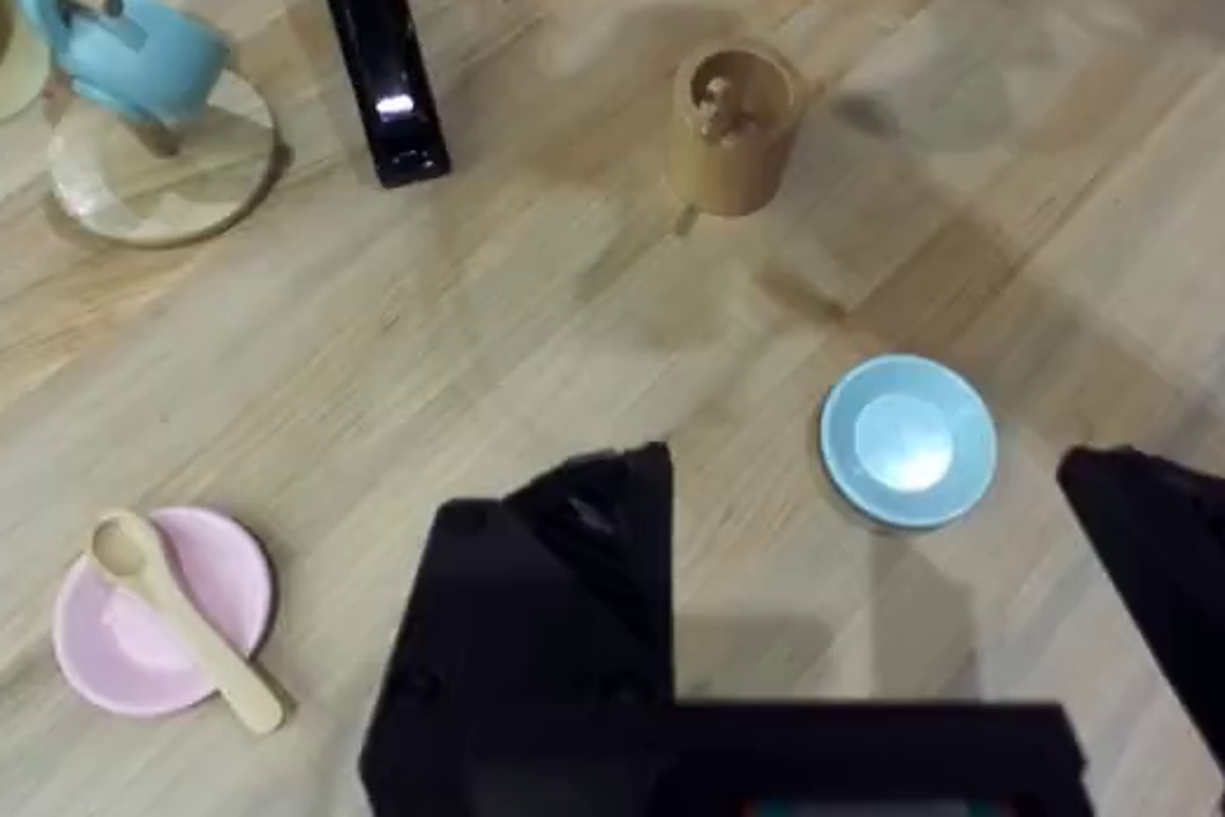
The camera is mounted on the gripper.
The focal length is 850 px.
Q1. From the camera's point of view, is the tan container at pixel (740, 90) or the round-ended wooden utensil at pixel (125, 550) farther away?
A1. tan container

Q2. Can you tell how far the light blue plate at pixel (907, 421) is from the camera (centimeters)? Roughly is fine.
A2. 39

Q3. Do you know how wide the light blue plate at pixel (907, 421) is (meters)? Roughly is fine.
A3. 0.08

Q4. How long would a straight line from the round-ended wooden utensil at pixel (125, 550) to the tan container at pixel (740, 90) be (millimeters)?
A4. 327

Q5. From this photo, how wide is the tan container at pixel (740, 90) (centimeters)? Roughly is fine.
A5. 6

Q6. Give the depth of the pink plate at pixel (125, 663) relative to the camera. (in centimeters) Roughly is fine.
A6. 33

